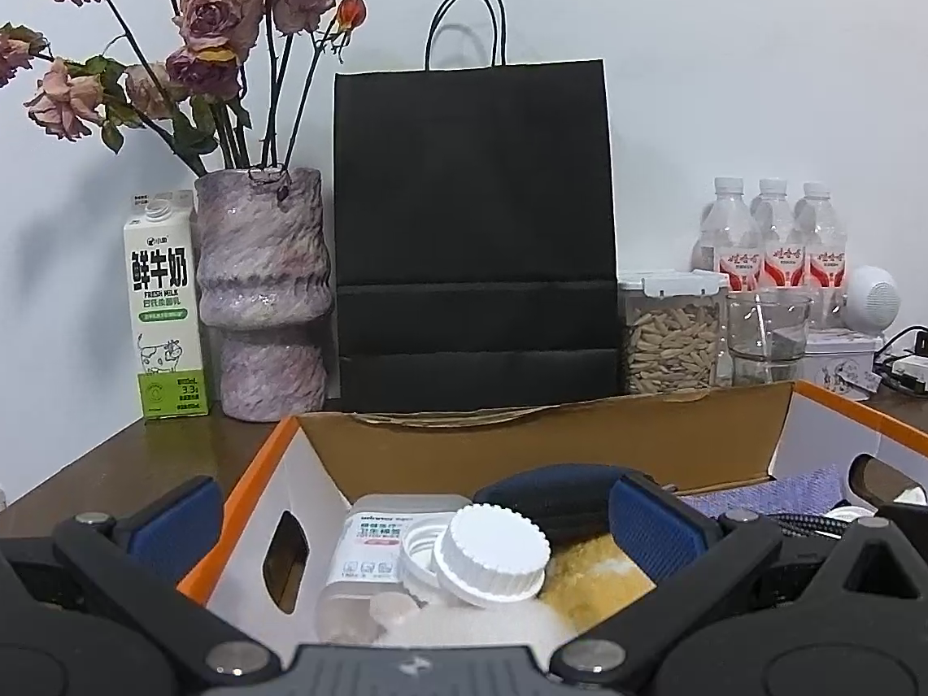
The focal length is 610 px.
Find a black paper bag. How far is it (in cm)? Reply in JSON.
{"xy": [473, 180], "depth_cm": 54.0}
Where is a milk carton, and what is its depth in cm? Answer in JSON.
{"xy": [158, 261], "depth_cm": 58.1}
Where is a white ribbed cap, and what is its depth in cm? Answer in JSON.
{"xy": [492, 554], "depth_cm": 19.3}
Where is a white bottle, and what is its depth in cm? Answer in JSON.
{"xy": [781, 239], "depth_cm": 59.6}
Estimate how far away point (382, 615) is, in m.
0.196
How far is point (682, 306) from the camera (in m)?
0.540
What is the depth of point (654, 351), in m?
0.550
